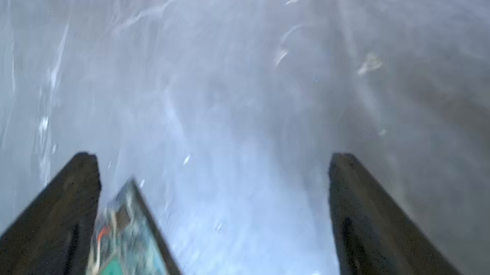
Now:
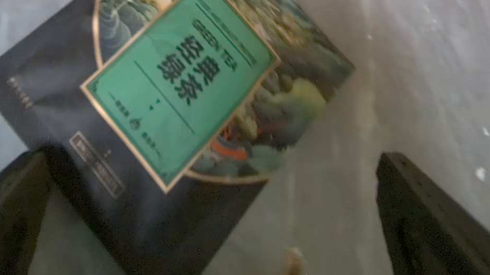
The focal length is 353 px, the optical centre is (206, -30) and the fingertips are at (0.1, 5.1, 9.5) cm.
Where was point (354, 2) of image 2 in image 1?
[357, 106]
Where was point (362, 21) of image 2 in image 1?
[370, 120]
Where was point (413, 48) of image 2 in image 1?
[433, 127]
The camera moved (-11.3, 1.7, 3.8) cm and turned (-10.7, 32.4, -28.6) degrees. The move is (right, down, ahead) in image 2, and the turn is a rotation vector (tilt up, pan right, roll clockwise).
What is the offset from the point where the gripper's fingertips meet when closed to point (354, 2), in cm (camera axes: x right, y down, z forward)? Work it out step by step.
Match in image 1: (357, 106)
Lens distortion: small
With the camera's turn undone = (357, 106) rotated by (10.7, -32.4, 28.6) degrees = (93, 36)
Disparity in x = 93 - 354 = -261 px
Pixels from centre = 93 - 206 = -113 px
Depth = (focal length * move right - pixels from centre * move ahead) / disparity = (353 * (-11.3) - (-113) * 3.8) / (-261) = (-3988.9 - (-429.4)) / (-261) = -3559.5 / (-261) = 13.6 cm
Right of the camera = (x - centre x) * depth / focal length = (354 - 206) * 13.6 / 353 = 5.7 cm
Down from the camera = (y - centre y) * depth / focal length = (2 - (-30)) * 13.6 / 353 = 1.2 cm
From the fingertips = (right, down, depth) - fingertips = (5.7, 1.2, 13.6) - (0.1, 5.1, 9.5) = (5.6, -3.9, 4.1) cm
Would closing now pinch that exact spot? no
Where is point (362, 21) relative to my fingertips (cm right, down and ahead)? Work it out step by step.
Match in image 1: (370, 120)
Lens distortion: small
With the camera's turn undone = (370, 120) rotated by (10.7, -32.4, 28.6) degrees = (97, 50)
Disparity in x = 97 - 362 = -265 px
Pixels from centre = 97 - 206 = -109 px
Depth = (focal length * move right - pixels from centre * move ahead) / disparity = (353 * (-11.3) - (-109) * 3.8) / (-265) = (-3988.9 - (-414.2)) / (-265) = -3574.7 / (-265) = 13.5 cm
Right of the camera: about 5.9 cm
Down from the camera: about 1.8 cm
From the fingertips = (right, down, depth) - fingertips = (5.9, 1.8, 13.5) - (0.1, 5.1, 9.5) = (5.8, -3.3, 4.0) cm
Would closing now pinch that exact spot? no
